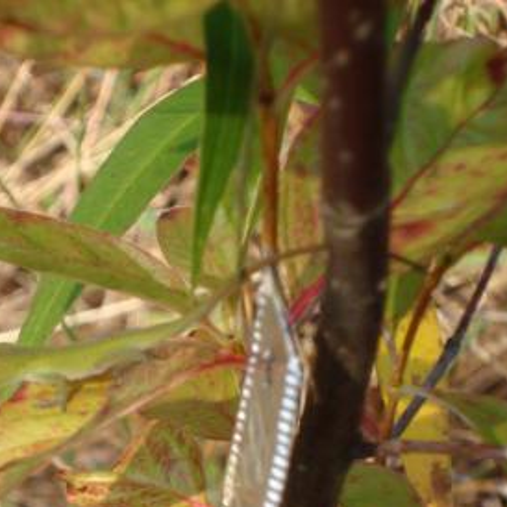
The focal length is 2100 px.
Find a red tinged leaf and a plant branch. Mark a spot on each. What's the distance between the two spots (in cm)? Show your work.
Red tinged leaf: pixel (63, 420), depth ≈ 46.6 cm
Plant branch: pixel (448, 346), depth ≈ 50.3 cm
Gap across the image ≈ 9.4 cm
Depth gap = 50.3 − 46.6 = 3.7 cm
Total distance = √(gap across the image² + depth gap²) = √(9.4² + 3.7²) = 10.1 cm
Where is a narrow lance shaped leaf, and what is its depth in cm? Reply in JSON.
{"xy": [39, 247], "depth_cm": 46.2}
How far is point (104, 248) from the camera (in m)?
0.46
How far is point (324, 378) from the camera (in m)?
0.44
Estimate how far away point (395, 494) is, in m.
0.48
